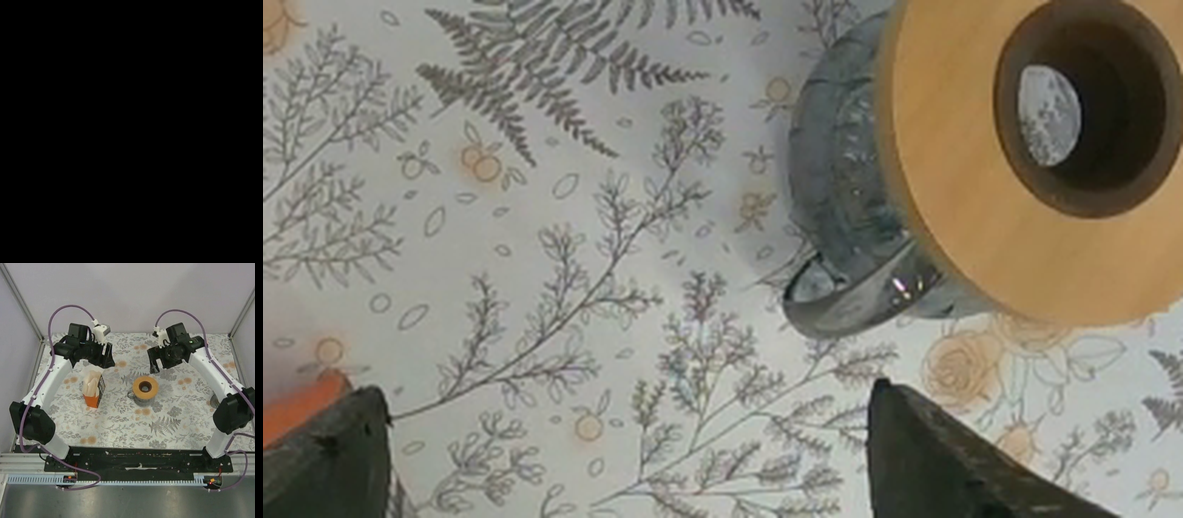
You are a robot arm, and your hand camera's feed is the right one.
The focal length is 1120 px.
Operator: Would you say the grey mug at 837,169 is less than 16 centimeters from the gripper's fingertips?
(a) No
(b) Yes
Robot: a
